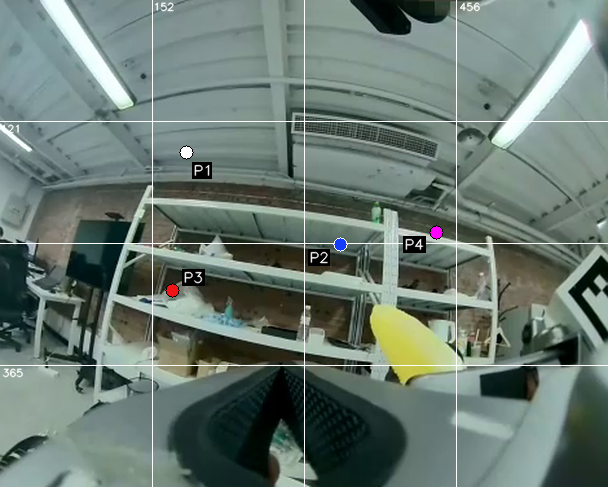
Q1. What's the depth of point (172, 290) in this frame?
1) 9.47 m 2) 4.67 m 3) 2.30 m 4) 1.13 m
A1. 4

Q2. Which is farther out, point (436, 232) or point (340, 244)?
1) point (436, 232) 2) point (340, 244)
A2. 1

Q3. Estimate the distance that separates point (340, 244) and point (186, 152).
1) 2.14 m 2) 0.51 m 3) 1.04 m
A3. 1

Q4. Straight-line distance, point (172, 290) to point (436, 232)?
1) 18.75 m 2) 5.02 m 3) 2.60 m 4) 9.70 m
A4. 3

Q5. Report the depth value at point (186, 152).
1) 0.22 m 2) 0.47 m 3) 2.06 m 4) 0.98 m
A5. 3

